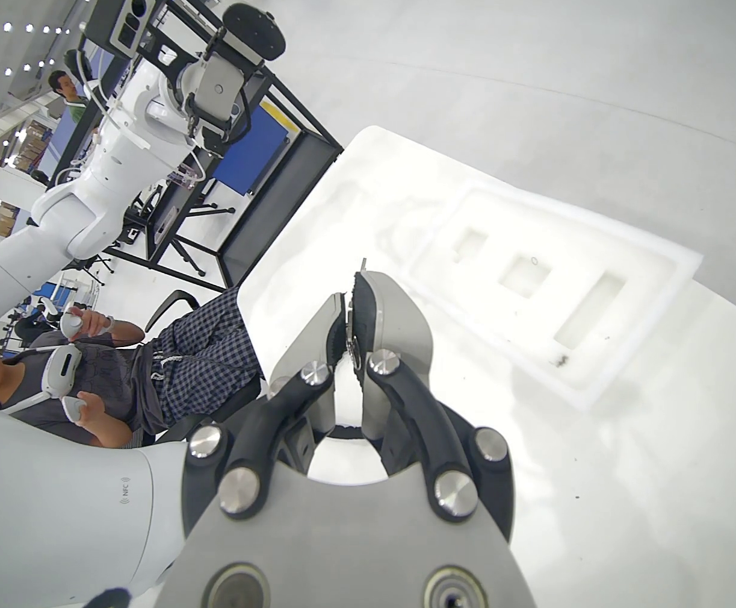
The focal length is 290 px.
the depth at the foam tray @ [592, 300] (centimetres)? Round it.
33 centimetres or so.
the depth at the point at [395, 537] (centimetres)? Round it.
5 centimetres or so.
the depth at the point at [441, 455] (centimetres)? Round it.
7 centimetres or so.
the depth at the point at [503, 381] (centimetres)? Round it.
39 centimetres or so.
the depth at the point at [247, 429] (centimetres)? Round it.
7 centimetres or so.
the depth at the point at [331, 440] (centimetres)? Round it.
51 centimetres or so.
